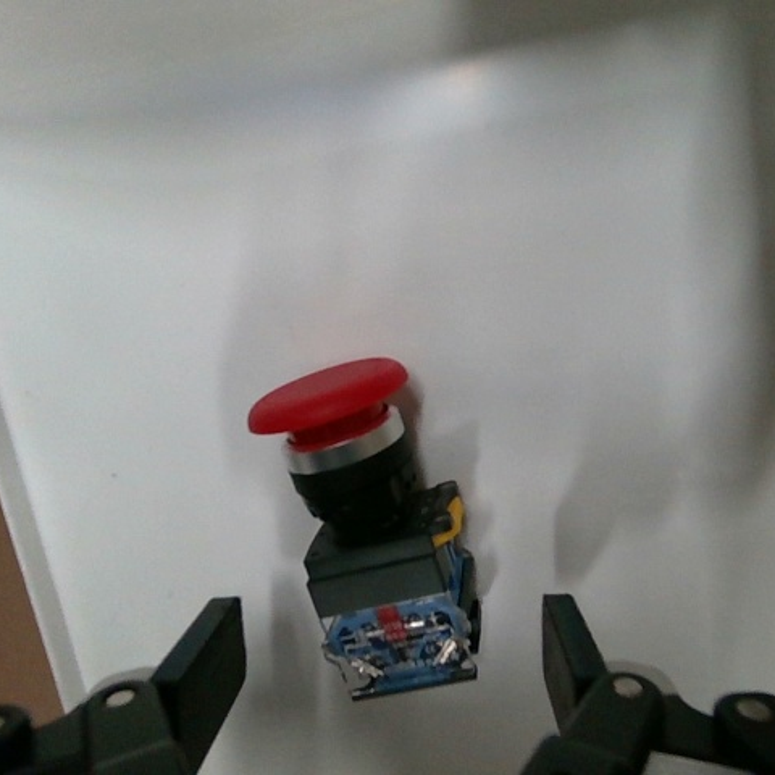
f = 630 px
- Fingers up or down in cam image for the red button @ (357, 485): Up
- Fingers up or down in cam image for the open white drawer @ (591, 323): Up
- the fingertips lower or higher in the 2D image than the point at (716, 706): Higher
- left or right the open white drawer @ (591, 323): Right
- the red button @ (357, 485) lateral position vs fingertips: Left: 0.2 inches
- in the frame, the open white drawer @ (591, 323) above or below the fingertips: Above
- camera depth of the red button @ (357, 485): 5.3 inches
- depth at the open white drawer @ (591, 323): 5.9 inches
